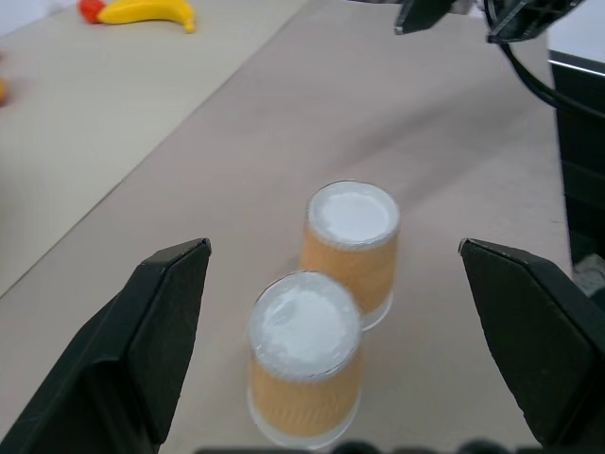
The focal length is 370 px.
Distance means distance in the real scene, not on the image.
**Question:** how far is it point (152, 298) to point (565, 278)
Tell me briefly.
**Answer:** Around 3.1 in, point to point.

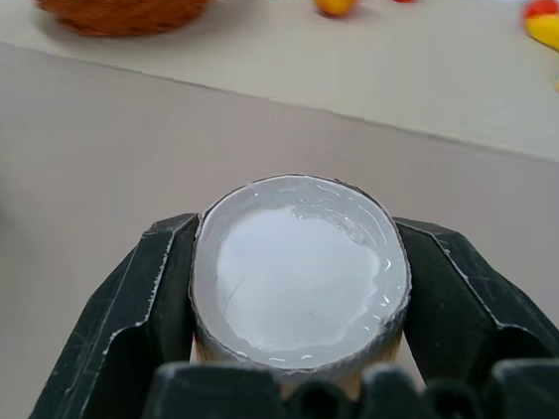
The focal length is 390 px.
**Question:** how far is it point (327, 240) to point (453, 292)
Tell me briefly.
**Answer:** Around 1.2 in, point to point.

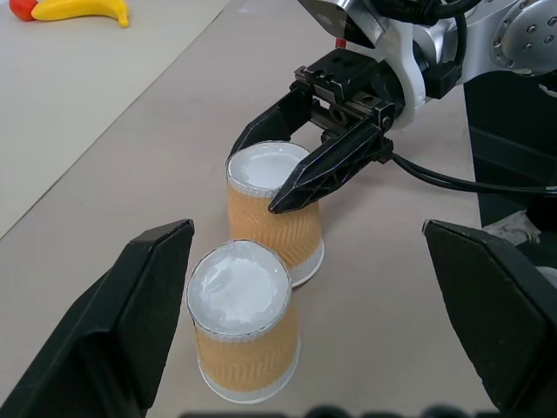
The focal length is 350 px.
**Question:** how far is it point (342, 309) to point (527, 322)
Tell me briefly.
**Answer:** Around 7.2 in, point to point.

